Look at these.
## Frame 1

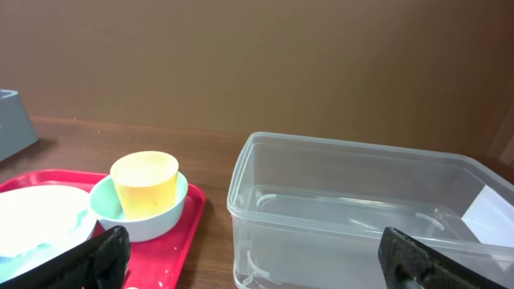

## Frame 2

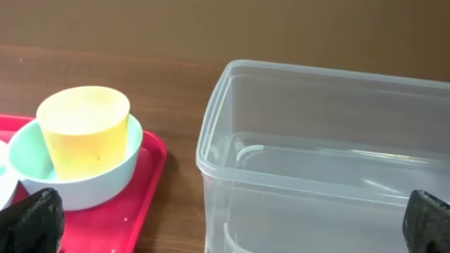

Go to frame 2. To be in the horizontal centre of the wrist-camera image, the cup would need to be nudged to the right.
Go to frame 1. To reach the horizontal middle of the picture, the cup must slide right.
